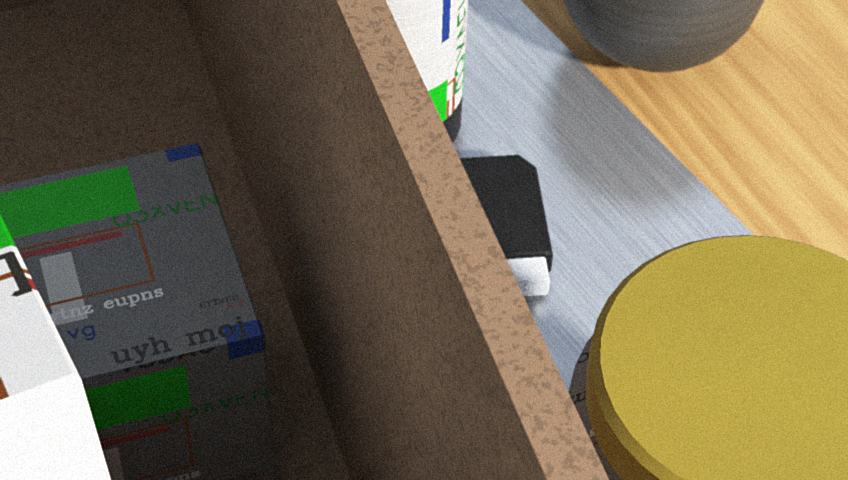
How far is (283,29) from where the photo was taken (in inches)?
15.78

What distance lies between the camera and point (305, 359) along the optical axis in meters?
0.486

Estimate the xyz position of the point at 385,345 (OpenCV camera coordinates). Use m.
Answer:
(-0.008, 0.022, 0.368)

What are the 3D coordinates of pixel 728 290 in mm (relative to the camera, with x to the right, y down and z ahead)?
(67, 11, 382)

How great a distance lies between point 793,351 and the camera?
0.371m

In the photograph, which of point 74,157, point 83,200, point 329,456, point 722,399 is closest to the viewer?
point 722,399

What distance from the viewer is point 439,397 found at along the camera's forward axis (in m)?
0.327

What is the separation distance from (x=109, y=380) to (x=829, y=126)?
267mm

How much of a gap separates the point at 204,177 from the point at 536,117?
0.495 ft

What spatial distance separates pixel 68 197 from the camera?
1.413 feet

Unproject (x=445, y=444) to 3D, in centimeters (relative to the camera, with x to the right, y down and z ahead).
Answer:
(0.4, 3.9, 33.2)

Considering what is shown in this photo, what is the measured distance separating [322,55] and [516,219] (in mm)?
161

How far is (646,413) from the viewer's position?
1.181ft

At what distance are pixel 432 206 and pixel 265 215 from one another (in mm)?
209

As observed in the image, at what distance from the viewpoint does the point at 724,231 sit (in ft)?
1.719

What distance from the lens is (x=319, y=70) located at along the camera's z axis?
1.211ft

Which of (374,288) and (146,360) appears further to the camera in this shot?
(146,360)

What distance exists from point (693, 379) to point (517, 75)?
218mm

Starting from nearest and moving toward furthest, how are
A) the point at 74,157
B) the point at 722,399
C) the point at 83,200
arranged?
the point at 722,399 < the point at 83,200 < the point at 74,157

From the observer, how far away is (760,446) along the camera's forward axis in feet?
1.165

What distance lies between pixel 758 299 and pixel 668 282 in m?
0.020

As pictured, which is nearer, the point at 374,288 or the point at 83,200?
the point at 374,288
